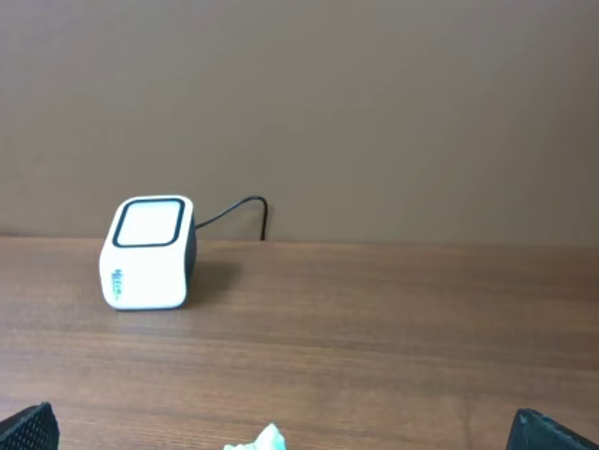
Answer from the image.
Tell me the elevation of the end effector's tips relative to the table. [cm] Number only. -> 18.4
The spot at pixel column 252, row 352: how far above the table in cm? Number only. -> 0.0
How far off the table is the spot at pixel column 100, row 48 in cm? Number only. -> 25.0
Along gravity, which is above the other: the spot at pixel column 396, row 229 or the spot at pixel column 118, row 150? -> spot at pixel column 118, row 150
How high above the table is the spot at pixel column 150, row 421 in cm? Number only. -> 0.0
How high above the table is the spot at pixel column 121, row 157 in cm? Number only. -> 11.6
